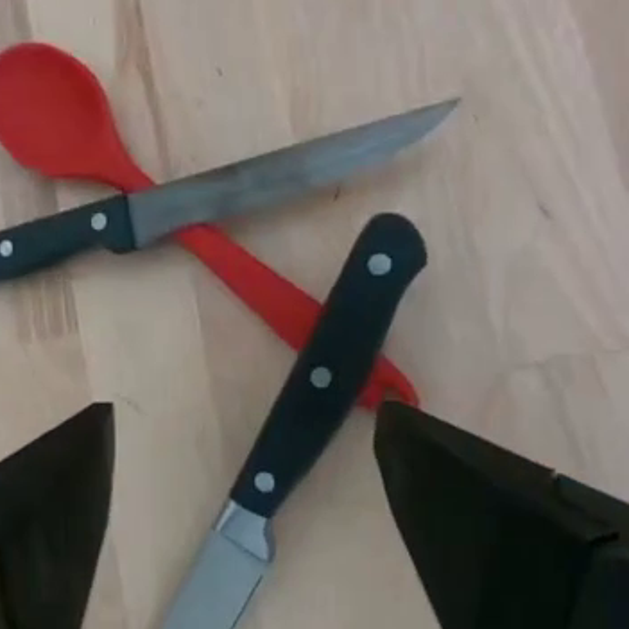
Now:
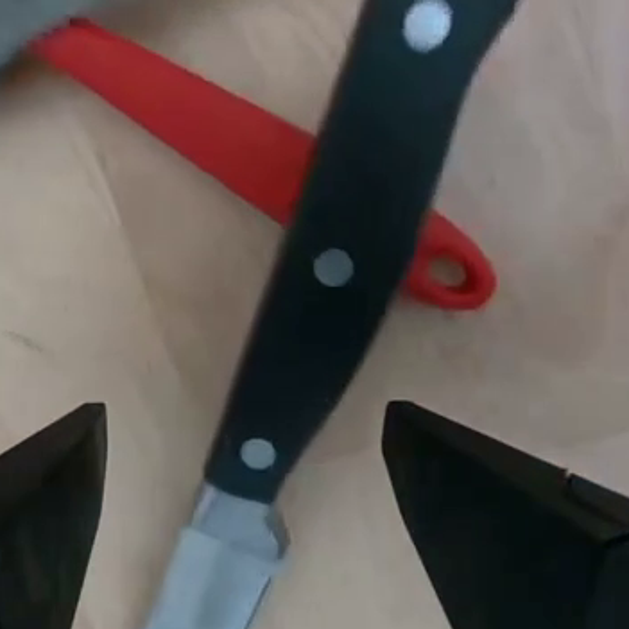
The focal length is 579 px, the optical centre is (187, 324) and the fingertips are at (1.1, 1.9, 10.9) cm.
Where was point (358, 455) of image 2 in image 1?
[329, 507]
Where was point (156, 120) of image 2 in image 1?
[236, 284]
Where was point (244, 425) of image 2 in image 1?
[259, 463]
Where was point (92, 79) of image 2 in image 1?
[203, 255]
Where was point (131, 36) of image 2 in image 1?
[231, 236]
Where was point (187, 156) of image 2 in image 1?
[249, 306]
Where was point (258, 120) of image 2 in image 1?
[293, 293]
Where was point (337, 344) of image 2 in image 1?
[320, 420]
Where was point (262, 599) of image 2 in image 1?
[253, 593]
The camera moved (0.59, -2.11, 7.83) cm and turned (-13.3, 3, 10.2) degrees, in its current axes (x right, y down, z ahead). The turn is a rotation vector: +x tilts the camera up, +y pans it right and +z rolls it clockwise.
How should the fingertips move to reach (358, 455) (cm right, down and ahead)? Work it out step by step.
In image 1: (329, 507)
Lens distortion: small
With the camera's turn undone = (329, 507) rotated by (13.3, -3, -10.2) degrees = (309, 343)
Shift in y = 343 - 455 = -112 px
Pixels from centre = 343 - 324 = 19 px
Depth = (focal length * move down - pixels from centre * move ahead) / shift = (579 * (-2.11) - 19 * 7.83) / (-112) = (-1221.69 - 148.77) / (-112) = -1370.46 / (-112) = 12.2 cm
Right of the camera = (x - centre x) * depth / focal length = (358 - 187) * 12.2 / 579 = 3.6 cm
Down from the camera = (y - centre y) * depth / focal length = (455 - 324) * 12.2 / 579 = 2.8 cm
Offset = (right, down, depth) - fingertips = (3.6, 2.8, 12.2) - (1.1, 1.9, 10.9) = (2.5, 0.9, 1.3) cm
If I closed now, would that point be between the fingertips? maybe
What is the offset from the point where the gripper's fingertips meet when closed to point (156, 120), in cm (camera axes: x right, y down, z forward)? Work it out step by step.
In image 1: (236, 284)
Lens distortion: small
With the camera's turn undone = (236, 284) rotated by (13.3, -3, -10.2) degrees = (187, 139)
Shift in x = 187 - 156 = 31 px
Pixels from centre = 187 - 187 = 0 px
Depth = (focal length * move right - pixels from centre * move ahead) / shift = (579 * 0.59 - 0 * 7.83) / 31 = (341.61 - 0) / 31 = 341.61 / 31 = 11.0 cm
Right of the camera = (x - centre x) * depth / focal length = (156 - 187) * 11.0 / 579 = -0.6 cm
Down from the camera = (y - centre y) * depth / focal length = (120 - 324) * 11.0 / 579 = -3.9 cm
Offset = (right, down, depth) - fingertips = (-0.6, -3.9, 11.0) - (1.1, 1.9, 10.9) = (-1.7, -5.8, 0.1) cm
If I closed now, would that point be between the fingertips? no
